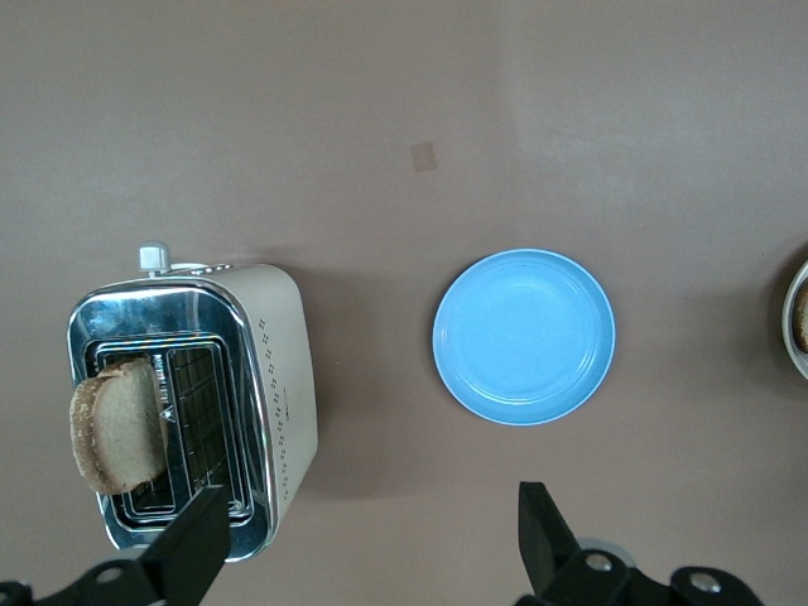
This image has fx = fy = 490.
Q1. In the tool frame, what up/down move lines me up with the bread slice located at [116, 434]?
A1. 52 mm down

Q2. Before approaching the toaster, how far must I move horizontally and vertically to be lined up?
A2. 136 mm to the left, 27 mm up

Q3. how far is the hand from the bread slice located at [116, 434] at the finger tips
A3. 295 mm

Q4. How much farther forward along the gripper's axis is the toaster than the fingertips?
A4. 217 mm

